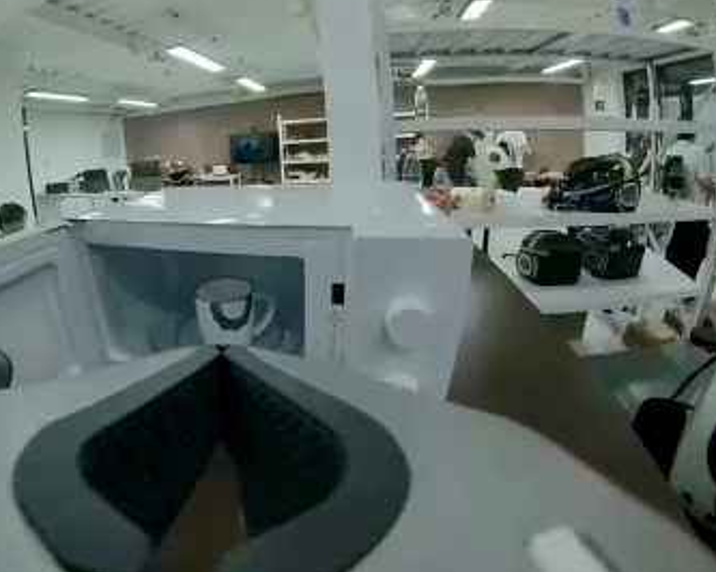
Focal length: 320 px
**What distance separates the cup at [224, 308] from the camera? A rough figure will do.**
0.4 metres.

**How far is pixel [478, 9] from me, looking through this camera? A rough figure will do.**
2.3 metres.

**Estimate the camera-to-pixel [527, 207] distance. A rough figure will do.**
1.6 metres.

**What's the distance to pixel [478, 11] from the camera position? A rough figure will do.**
2.3 metres.

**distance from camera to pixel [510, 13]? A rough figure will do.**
2.9 metres.

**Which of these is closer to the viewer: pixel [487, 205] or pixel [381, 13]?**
Pixel [381, 13].

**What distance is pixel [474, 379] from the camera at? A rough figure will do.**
0.5 metres.

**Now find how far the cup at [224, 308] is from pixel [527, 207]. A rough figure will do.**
1.6 metres.

